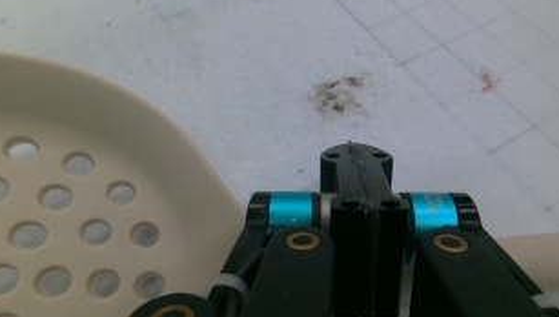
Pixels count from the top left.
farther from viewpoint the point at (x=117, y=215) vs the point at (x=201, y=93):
the point at (x=201, y=93)
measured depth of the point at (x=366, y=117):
0.135 meters
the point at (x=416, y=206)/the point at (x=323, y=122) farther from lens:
the point at (x=323, y=122)
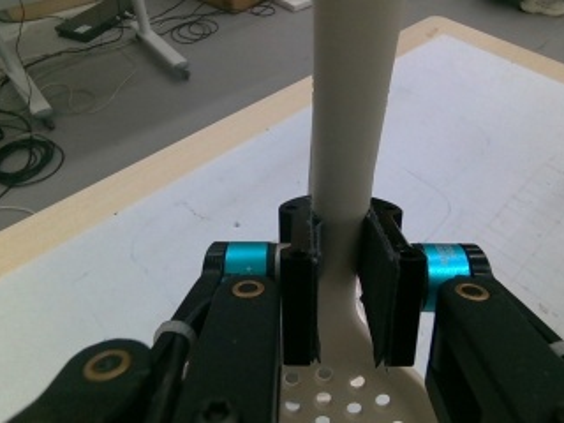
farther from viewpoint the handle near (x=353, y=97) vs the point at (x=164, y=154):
the point at (x=164, y=154)
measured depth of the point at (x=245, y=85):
1.665 meters
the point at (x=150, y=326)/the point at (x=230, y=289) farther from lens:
the point at (x=150, y=326)
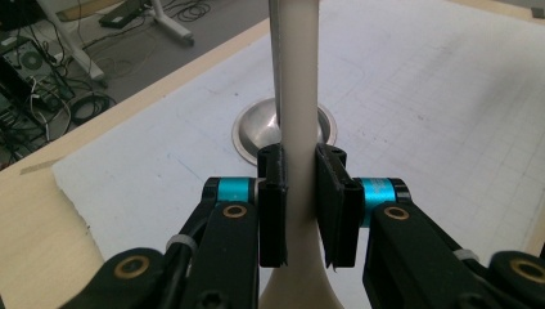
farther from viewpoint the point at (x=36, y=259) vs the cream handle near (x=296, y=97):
the point at (x=36, y=259)
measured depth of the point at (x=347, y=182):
0.078 meters
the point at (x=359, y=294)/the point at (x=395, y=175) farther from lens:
the point at (x=395, y=175)
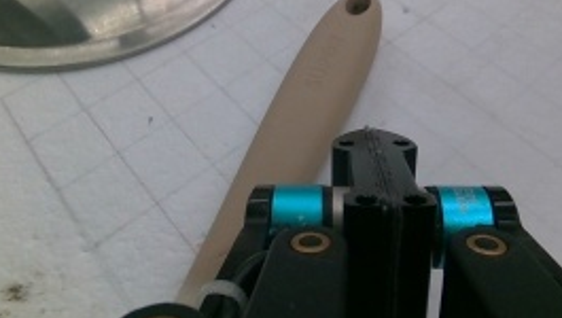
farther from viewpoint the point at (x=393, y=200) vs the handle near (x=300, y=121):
the handle near (x=300, y=121)
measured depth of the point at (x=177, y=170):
0.143 meters
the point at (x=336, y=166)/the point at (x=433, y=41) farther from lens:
the point at (x=433, y=41)
